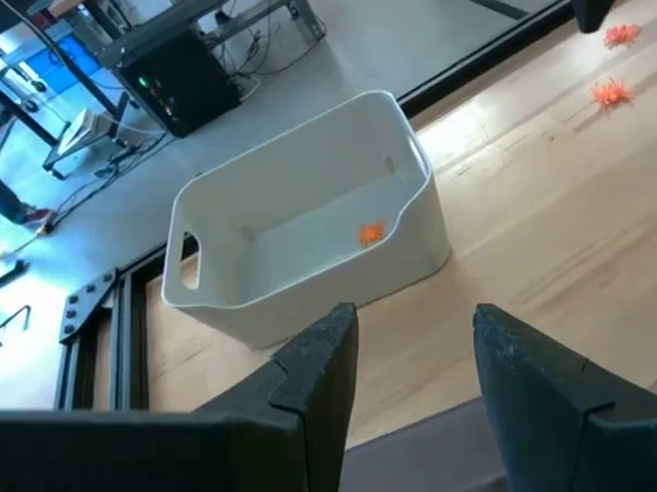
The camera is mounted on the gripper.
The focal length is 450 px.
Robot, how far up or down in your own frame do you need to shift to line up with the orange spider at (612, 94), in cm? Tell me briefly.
5.2 centimeters up in the tool frame.
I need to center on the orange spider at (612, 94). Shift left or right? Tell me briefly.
Right, judging by the image.
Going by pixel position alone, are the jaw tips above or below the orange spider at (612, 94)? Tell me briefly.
The jaw tips appear below the orange spider at (612, 94) in the image.
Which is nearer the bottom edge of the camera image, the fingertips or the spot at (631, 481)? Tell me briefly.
The spot at (631, 481) is nearer the bottom of the camera image than the fingertips.
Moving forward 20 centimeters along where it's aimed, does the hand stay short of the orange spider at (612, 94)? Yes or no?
Yes
